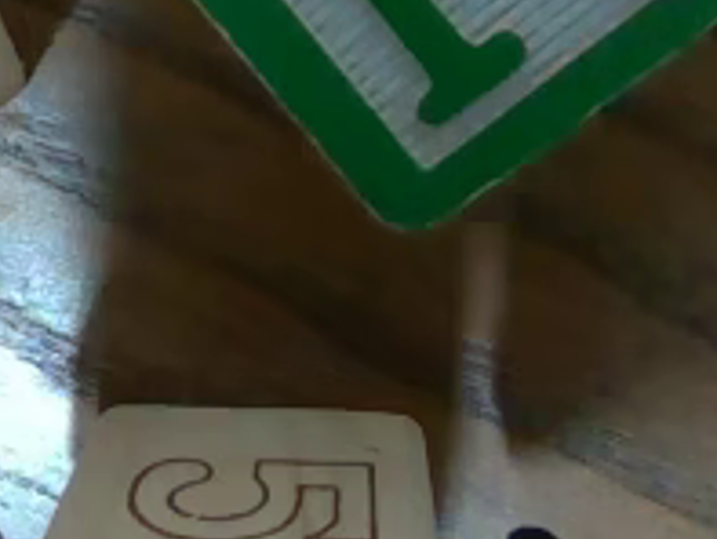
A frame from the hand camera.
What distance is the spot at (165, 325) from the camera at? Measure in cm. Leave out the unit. 10.7
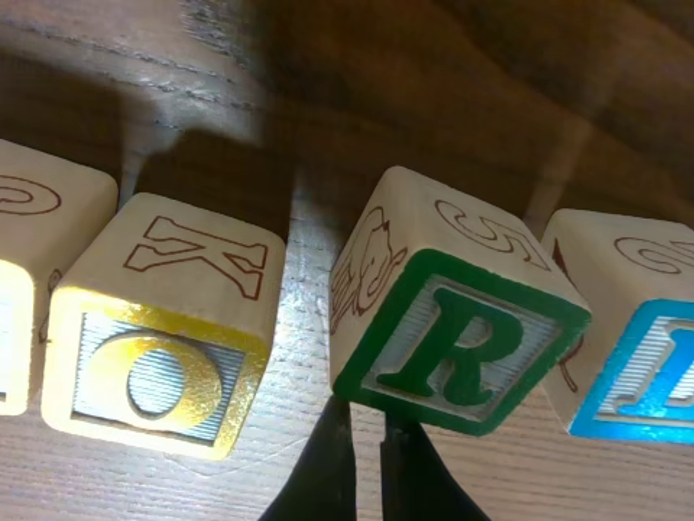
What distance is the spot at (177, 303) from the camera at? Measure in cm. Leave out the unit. 6.5
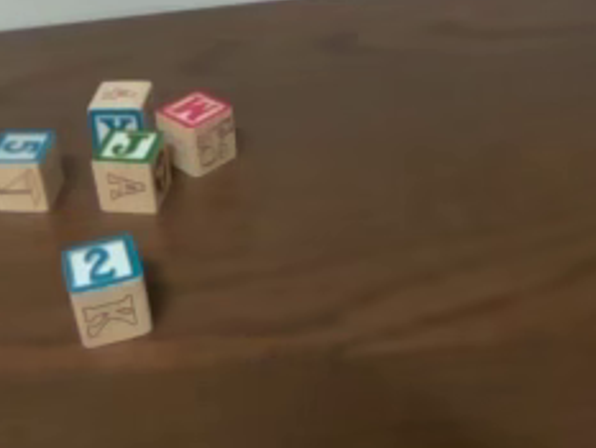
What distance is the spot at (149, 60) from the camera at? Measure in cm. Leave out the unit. 53.9
